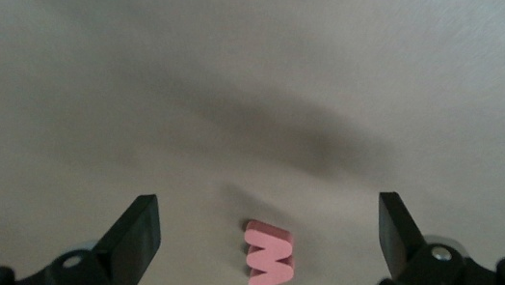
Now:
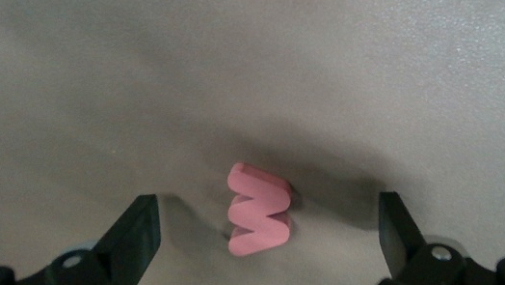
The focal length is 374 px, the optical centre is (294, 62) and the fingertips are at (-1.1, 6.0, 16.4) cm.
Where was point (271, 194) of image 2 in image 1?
[278, 245]
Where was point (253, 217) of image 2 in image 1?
[265, 262]
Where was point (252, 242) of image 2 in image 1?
[266, 280]
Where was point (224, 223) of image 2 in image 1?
[243, 266]
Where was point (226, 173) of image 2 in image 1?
[243, 229]
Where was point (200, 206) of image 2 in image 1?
[225, 253]
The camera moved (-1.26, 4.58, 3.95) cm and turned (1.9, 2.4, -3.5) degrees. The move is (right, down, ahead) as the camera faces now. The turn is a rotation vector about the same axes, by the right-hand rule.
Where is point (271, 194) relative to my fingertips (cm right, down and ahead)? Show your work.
Match in image 1: (278, 245)
Lens distortion: small
Without the rotation = (278, 245) rotated by (-1.9, -2.4, 3.5) degrees = (250, 259)
Disparity in y = 259 - 194 = 65 px
Pixels from centre = 259 - 62 = 197 px
Depth = (focal length * move down - pixels from centre * move ahead) / disparity = (374 * 4.58 - 197 * 3.95) / 65 = (1712.92 - 778.15) / 65 = 934.77 / 65 = 14.4 cm
Right of the camera = (x - centre x) * depth / focal length = (271 - 294) * 14.4 / 374 = -0.9 cm
Down from the camera = (y - centre y) * depth / focal length = (194 - 62) * 14.4 / 374 = 5.1 cm
Offset = (right, down, depth) - fingertips = (-0.9, 5.1, 14.4) - (-1.1, 6.0, 16.4) = (0.2, -0.9, -2.0) cm
Would the fingertips close on that exact spot? maybe
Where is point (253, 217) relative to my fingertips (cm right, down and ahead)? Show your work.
Match in image 1: (265, 262)
Lens distortion: small
Without the rotation = (265, 262) rotated by (-1.9, -2.4, 3.5) degrees = (236, 277)
Disparity in y = 277 - 217 = 60 px
Pixels from centre = 277 - 62 = 215 px
Depth = (focal length * move down - pixels from centre * move ahead) / disparity = (374 * 4.58 - 215 * 3.95) / 60 = (1712.92 - 849.25) / 60 = 863.67 / 60 = 14.4 cm
Right of the camera = (x - centre x) * depth / focal length = (253 - 294) * 14.4 / 374 = -1.6 cm
Down from the camera = (y - centre y) * depth / focal length = (217 - 62) * 14.4 / 374 = 6.0 cm
Offset = (right, down, depth) - fingertips = (-1.6, 6.0, 14.4) - (-1.1, 6.0, 16.4) = (-0.5, 0.0, -2.0) cm
Would the fingertips close on that exact spot? yes
